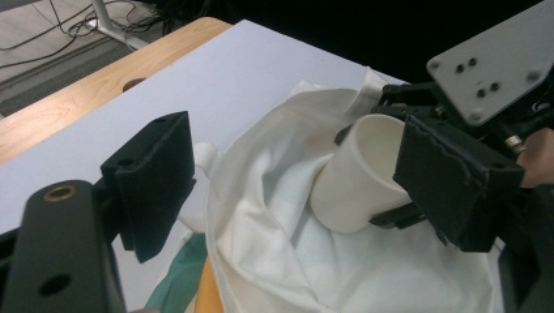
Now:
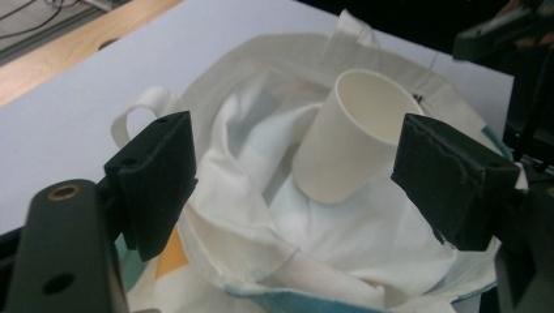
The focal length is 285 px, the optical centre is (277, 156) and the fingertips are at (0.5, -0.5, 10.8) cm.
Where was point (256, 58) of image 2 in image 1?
[292, 110]
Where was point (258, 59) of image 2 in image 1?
[292, 111]
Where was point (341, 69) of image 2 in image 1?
[362, 115]
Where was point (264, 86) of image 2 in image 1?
[293, 136]
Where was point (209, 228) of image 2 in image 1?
[249, 288]
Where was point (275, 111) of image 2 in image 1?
[301, 158]
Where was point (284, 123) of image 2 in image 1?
[308, 171]
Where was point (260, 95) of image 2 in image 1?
[290, 144]
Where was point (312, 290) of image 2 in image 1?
out of view
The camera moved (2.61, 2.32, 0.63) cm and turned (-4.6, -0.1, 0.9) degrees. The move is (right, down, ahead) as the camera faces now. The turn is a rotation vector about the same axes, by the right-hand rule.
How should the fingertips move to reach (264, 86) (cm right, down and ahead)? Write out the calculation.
Same point in image 1: (293, 136)
Lens distortion: small
With the camera's turn undone = (293, 136) rotated by (4.6, 0.1, -0.9) degrees = (293, 113)
Disparity in x = 293 - 264 = 29 px
Pixels from centre = 293 - 277 = 16 px
Depth = (focal length * move right - pixels from centre * move ahead) / disparity = (285 * 2.61 - 16 * 0.63) / 29 = (743.85 - 10.08) / 29 = 733.77 / 29 = 25.3 cm
Right of the camera = (x - centre x) * depth / focal length = (264 - 277) * 25.3 / 285 = -1.2 cm
Down from the camera = (y - centre y) * depth / focal length = (86 - 156) * 25.3 / 285 = -6.2 cm
Offset = (right, down, depth) - fingertips = (-1.2, -6.2, 25.3) - (0.5, -0.5, 10.8) = (-1.7, -5.7, 14.5) cm
Is that point where the fingertips would close? no
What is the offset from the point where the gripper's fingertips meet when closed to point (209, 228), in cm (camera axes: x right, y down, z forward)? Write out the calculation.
Same point in image 1: (249, 288)
Lens distortion: small
With the camera's turn undone = (249, 288) rotated by (4.6, 0.1, -0.9) degrees = (252, 262)
Disparity in x = 252 - 209 = 43 px
Pixels from centre = 252 - 277 = -25 px
Depth = (focal length * move right - pixels from centre * move ahead) / disparity = (285 * 2.61 - (-25) * 0.63) / 43 = (743.85 - (-15.75)) / 43 = 759.6 / 43 = 17.7 cm
Right of the camera = (x - centre x) * depth / focal length = (209 - 277) * 17.7 / 285 = -4.2 cm
Down from the camera = (y - centre y) * depth / focal length = (228 - 156) * 17.7 / 285 = 4.5 cm
Offset = (right, down, depth) - fingertips = (-4.2, 4.5, 17.7) - (0.5, -0.5, 10.8) = (-4.7, 5.0, 6.9) cm
Is that point where the fingertips would close? no
